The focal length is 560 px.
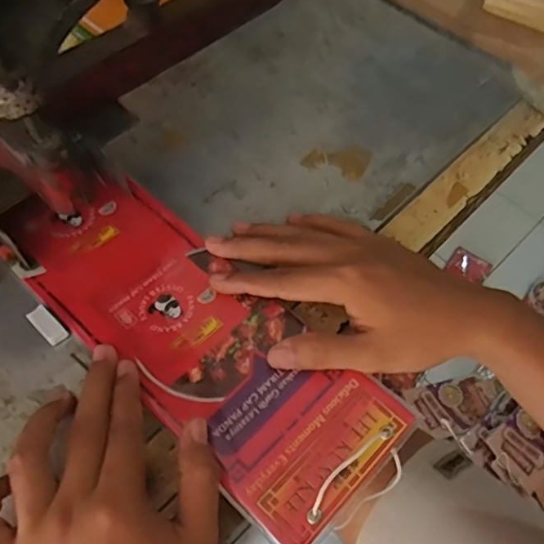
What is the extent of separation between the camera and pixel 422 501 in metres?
0.465

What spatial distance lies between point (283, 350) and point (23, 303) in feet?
0.577

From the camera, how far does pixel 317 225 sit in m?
0.396

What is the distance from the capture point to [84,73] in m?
0.384

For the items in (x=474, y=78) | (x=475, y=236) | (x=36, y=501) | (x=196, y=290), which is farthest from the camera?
(x=475, y=236)

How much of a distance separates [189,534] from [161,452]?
55mm

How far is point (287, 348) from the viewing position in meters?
0.340

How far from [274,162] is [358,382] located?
196mm

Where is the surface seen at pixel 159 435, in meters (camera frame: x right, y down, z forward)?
(-0.065, 0.096, 0.332)

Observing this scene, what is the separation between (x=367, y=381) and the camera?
33.9cm

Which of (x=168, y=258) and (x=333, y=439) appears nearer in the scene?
(x=333, y=439)

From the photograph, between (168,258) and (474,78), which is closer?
(168,258)

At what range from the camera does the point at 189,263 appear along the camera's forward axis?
1.297 feet

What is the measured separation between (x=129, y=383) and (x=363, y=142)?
25.8 cm

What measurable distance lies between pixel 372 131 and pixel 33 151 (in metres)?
0.254

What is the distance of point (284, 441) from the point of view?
32.5 centimetres

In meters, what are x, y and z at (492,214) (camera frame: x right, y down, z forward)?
(0.645, -0.169, 1.571)

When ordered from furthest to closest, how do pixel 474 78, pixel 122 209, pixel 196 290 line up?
1. pixel 474 78
2. pixel 122 209
3. pixel 196 290

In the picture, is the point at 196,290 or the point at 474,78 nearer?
the point at 196,290

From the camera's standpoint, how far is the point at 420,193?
1.399ft

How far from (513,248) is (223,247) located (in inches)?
52.63

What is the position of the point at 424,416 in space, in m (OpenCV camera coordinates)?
(0.326, 0.310, 1.153)

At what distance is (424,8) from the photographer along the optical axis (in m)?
0.556
